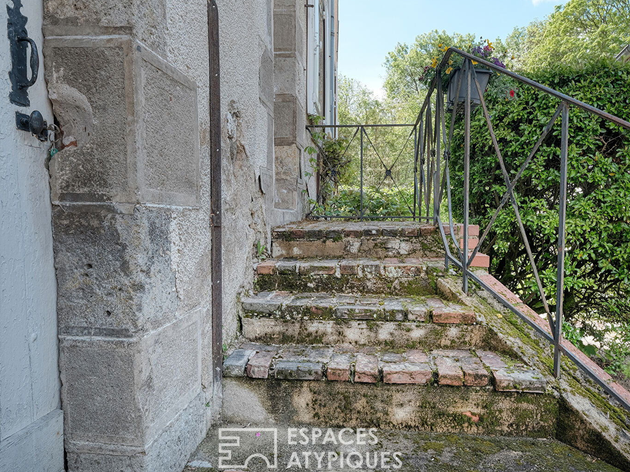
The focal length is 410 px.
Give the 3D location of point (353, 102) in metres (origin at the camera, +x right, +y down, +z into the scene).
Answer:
(2.39, -8.20, 25.03)

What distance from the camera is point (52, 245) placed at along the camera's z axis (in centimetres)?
118

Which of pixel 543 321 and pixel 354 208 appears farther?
pixel 354 208

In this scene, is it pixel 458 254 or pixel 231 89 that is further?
pixel 458 254

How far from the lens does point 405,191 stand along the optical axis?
5.83m

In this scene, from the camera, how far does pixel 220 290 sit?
179cm

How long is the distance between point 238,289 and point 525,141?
2.64 metres

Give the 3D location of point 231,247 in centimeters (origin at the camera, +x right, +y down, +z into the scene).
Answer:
(-42, 6, 202)

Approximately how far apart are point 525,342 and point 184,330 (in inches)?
57.8

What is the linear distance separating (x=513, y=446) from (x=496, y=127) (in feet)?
8.83

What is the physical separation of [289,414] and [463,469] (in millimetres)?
696

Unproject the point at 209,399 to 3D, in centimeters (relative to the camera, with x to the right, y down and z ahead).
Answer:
(-44, 68, 167)

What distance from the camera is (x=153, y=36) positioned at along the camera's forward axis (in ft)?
4.07

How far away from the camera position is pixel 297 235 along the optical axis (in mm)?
2741

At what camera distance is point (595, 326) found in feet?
11.4

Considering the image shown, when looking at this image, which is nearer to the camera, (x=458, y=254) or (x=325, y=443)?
(x=325, y=443)

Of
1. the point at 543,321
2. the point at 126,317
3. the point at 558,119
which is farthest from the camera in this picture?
the point at 558,119

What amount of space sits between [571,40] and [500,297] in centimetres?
1957

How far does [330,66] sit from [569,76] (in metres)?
4.18

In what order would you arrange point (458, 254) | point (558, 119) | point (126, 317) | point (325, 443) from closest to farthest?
point (126, 317)
point (325, 443)
point (458, 254)
point (558, 119)

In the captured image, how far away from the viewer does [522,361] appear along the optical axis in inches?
68.6

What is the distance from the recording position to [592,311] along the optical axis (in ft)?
11.3

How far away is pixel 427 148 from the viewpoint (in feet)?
9.98
